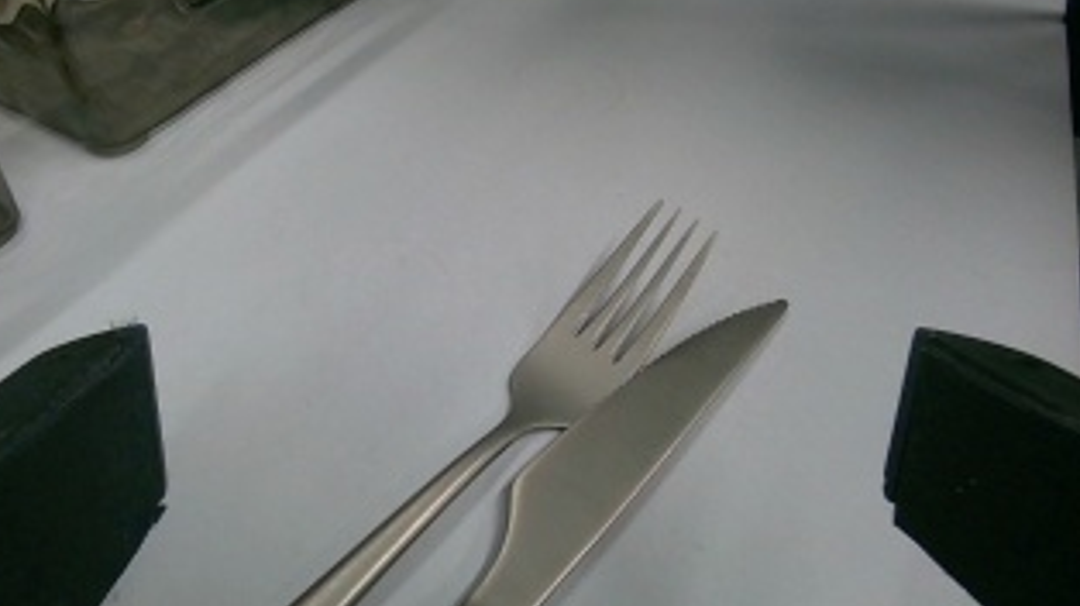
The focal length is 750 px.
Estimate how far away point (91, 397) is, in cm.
7.4
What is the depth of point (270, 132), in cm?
23.7
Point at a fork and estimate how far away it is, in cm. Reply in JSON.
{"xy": [593, 349], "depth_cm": 18.5}
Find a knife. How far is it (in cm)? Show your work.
Location: (576, 487)
Opposite edges: (527, 464), (603, 529)
Size in the image = √((603 - 527)² + (529 - 464)²) = 100 px
Physical size ≈ 2.0 cm
Distance from the camera = focal length × physical size / size in the image = 750 × 2.0 / 100 = 15.0 cm
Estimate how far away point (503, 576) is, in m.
0.143
